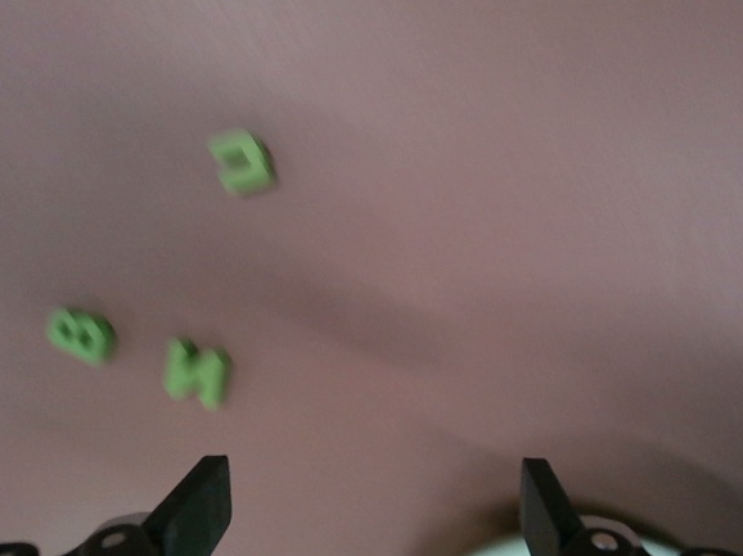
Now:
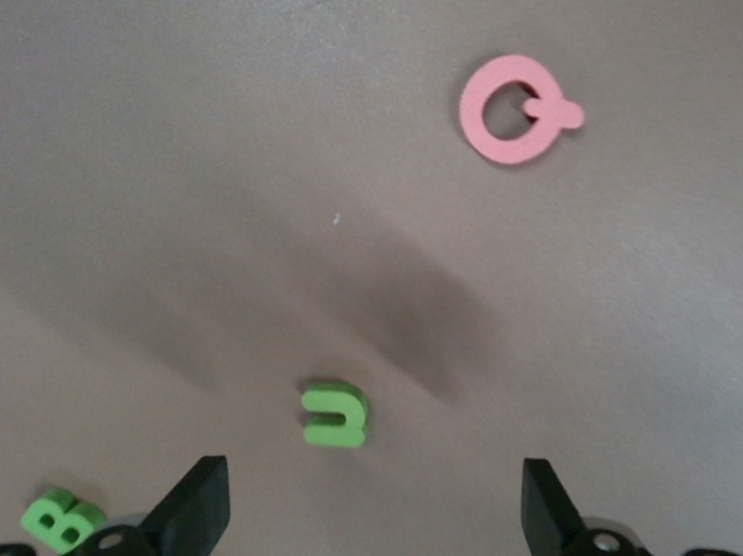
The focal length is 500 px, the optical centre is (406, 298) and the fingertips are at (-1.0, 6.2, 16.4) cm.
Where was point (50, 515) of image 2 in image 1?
[67, 326]
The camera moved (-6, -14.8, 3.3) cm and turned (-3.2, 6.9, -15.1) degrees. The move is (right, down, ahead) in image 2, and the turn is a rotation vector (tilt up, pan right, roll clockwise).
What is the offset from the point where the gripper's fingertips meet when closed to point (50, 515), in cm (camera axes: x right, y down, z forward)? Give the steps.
Match in image 1: (67, 326)
Lens distortion: small
With the camera's turn undone = (67, 326) rotated by (3.2, -6.9, 15.1) degrees = (-21, 193)
Parallax in y = 193 - 515 = -322 px
Pixels from centre = 193 - 298 = -105 px
Depth = (focal length × move down - pixels from centre × move ahead) / parallax = (500 × (-14.8) - (-105) × 3.3) / (-322) = (-7400 - (-346.5)) / (-322) = -7053.5 / (-322) = 21.9 cm
Right of the camera ≈ -15.8 cm
Down from the camera ≈ 9.6 cm
From the fingertips = (right, down, depth) - fingertips = (-15.8, 9.6, 21.9) - (-1.0, 6.2, 16.4) = (-14.8, 3.4, 5.5) cm
Is that point where the fingertips would close? no
